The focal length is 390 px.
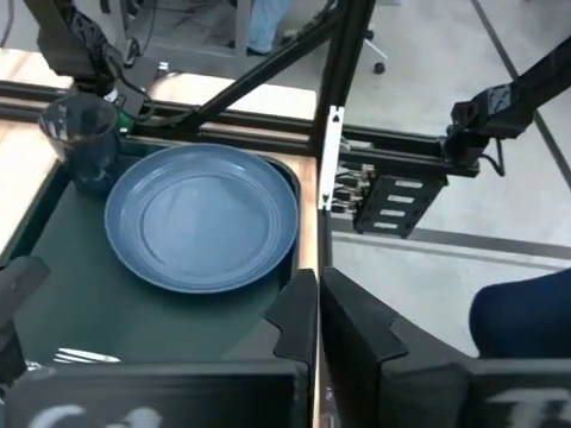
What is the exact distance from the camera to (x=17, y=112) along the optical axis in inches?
23.95

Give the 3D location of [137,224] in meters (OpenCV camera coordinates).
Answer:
(-0.198, 0.014, 0.512)

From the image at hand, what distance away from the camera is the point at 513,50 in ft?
8.806

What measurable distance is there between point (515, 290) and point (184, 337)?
28.76 inches

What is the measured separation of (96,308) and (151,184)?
0.187 meters

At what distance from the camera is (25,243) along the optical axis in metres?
0.469

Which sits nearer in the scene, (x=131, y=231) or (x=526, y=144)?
(x=131, y=231)

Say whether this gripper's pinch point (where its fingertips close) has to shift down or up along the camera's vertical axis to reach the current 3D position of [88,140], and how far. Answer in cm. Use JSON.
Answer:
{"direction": "up", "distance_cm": 11.0}

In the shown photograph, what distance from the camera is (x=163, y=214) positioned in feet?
1.759

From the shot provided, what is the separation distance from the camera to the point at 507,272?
1.625 m

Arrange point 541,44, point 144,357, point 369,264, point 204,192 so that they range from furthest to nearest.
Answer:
1. point 541,44
2. point 369,264
3. point 204,192
4. point 144,357

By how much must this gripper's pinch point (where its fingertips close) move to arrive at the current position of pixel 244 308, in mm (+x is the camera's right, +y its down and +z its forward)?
(-60, 98, 368)

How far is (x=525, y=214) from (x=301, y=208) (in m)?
1.713

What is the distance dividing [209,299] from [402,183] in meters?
0.402

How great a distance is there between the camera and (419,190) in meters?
0.700

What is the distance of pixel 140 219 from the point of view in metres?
0.518

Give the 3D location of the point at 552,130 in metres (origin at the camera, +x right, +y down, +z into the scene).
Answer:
(1.659, -0.521, 2.398)

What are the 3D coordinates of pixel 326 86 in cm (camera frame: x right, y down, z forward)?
(5.6, -17.7, 53.4)

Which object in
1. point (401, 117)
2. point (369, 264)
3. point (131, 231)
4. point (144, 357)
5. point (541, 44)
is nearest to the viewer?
point (144, 357)

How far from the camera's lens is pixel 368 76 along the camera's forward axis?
7.265 feet

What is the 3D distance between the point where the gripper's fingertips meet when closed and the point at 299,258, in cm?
41.6

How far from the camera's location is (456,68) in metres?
2.429

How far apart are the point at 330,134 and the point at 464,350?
1166 mm

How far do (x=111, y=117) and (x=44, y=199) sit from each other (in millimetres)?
142

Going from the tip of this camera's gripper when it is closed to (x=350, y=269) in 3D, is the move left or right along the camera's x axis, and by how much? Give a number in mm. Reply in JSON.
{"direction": "right", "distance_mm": 245}

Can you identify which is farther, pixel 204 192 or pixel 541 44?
pixel 541 44
